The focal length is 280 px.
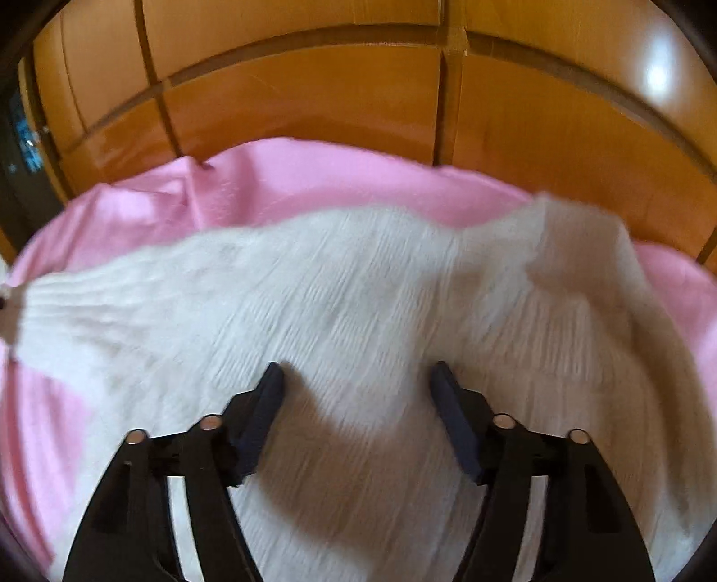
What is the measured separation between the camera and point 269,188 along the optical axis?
0.226 metres

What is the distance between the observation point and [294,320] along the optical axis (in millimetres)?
127

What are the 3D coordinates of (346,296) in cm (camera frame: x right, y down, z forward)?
(-0.6, 0.3, 13.3)

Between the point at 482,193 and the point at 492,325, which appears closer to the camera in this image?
the point at 492,325

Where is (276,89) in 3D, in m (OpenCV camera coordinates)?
(-0.090, -0.223, 0.242)

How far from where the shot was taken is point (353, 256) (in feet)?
0.477

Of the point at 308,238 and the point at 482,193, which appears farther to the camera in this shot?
the point at 482,193

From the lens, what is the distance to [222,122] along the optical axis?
0.942 ft

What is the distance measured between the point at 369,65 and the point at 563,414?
0.298m

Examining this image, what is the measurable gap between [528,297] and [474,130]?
0.188 meters

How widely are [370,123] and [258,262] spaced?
0.646ft

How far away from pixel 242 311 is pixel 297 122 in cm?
24.4

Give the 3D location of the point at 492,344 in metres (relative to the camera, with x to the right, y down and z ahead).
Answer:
(0.059, 0.023, 0.112)

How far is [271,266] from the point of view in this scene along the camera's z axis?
149mm

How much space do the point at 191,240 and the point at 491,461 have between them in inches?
8.26

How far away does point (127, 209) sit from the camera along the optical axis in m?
0.231

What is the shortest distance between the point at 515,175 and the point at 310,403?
0.276 metres

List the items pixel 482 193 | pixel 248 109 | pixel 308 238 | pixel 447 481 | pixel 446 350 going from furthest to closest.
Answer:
pixel 248 109 → pixel 482 193 → pixel 308 238 → pixel 446 350 → pixel 447 481

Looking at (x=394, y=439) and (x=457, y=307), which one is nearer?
(x=394, y=439)

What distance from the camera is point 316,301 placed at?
13.2 centimetres

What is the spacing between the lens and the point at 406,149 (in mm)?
262

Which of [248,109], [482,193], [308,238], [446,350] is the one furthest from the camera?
[248,109]

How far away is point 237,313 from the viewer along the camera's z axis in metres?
0.132
